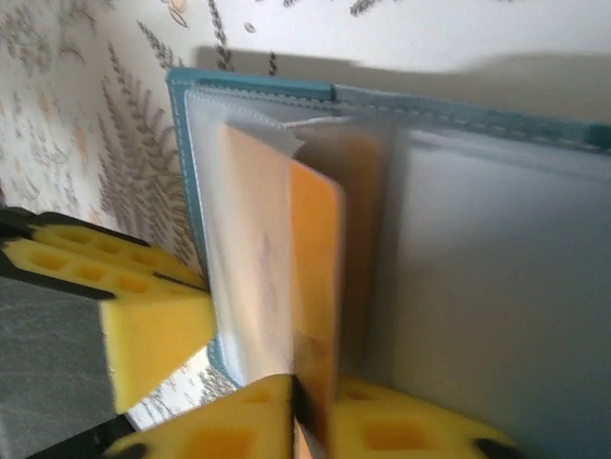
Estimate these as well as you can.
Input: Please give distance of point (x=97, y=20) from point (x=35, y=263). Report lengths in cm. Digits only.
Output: 10.0
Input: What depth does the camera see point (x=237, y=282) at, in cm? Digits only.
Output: 11.8
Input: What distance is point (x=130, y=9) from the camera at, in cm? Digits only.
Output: 14.0
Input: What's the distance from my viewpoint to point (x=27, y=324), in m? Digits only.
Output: 0.108
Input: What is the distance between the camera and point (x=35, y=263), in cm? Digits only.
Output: 12.0
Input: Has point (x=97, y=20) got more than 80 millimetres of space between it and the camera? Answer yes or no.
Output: Yes
